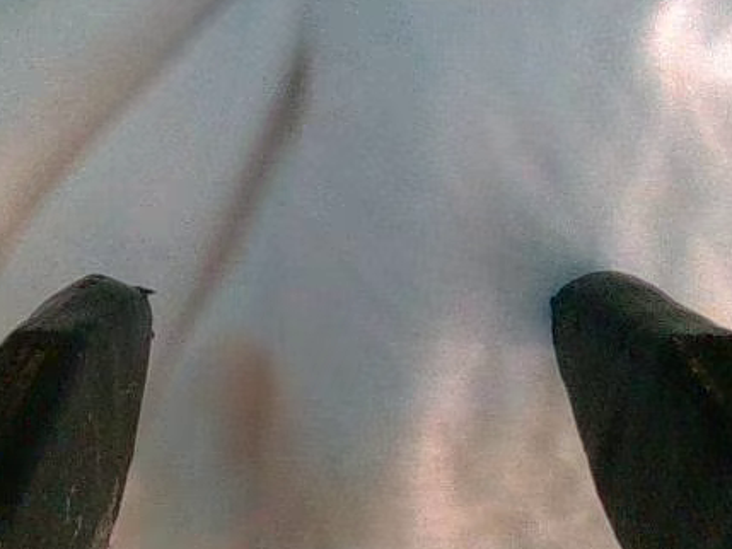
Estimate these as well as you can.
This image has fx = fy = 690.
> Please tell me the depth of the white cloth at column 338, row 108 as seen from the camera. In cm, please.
10.8 cm
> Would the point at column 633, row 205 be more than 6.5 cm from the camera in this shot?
Yes
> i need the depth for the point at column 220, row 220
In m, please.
0.116 m
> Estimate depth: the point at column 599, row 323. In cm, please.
9.2 cm
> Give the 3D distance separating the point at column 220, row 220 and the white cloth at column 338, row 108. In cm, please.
2.8 cm
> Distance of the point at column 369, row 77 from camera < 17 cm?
Yes
